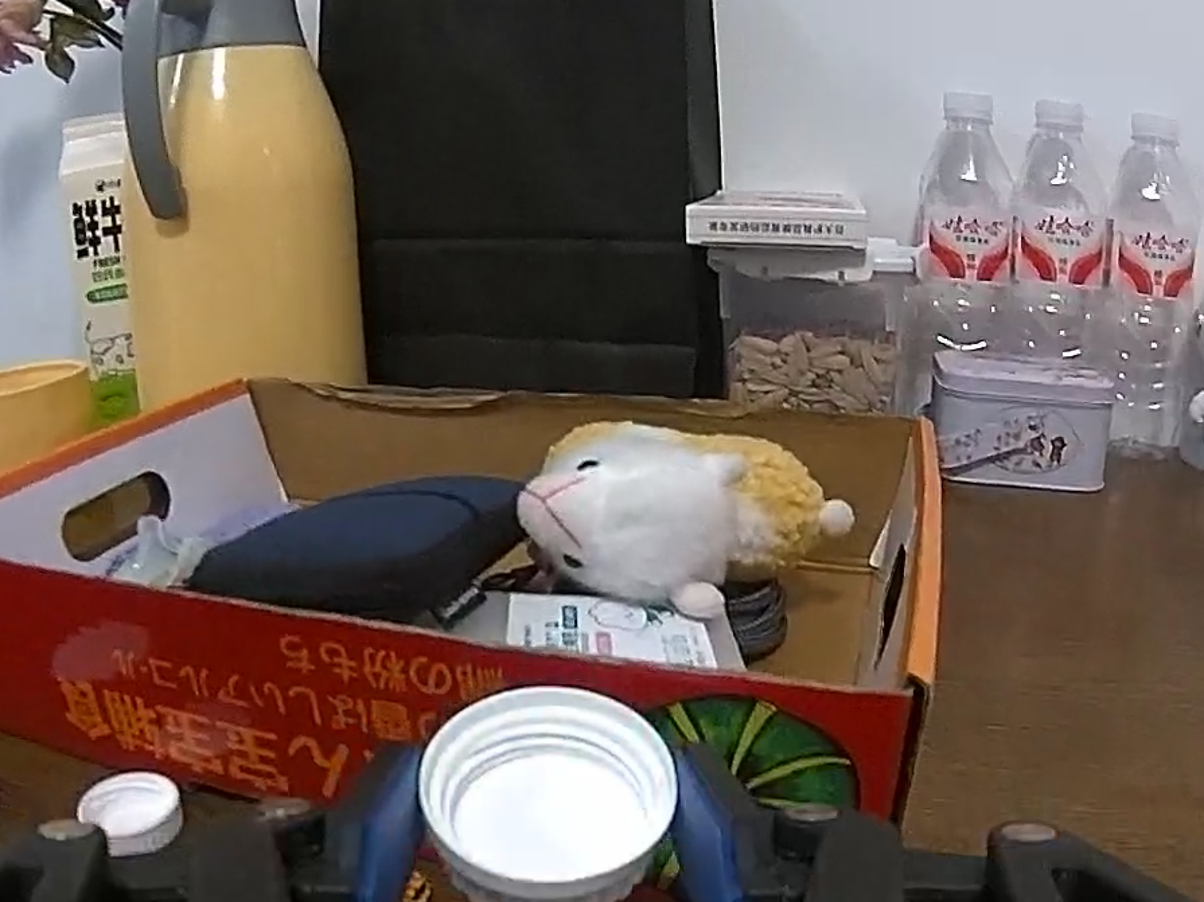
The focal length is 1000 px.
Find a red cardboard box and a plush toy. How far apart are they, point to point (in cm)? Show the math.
Red cardboard box: pixel (213, 691), depth ~ 25.2 cm
Plush toy: pixel (647, 515), depth ~ 27.7 cm
Offset in the image plane ~ 12.5 cm
Depth offset = 27.7 - 25.2 = 2.5 cm
Total distance = sqrt(offset in the image plane**2 + depth offset**2) = sqrt(12.5**2 + 2.5**2) = 12.7 cm
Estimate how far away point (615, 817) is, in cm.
11.9
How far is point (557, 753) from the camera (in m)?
0.127
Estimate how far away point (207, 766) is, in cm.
26.6
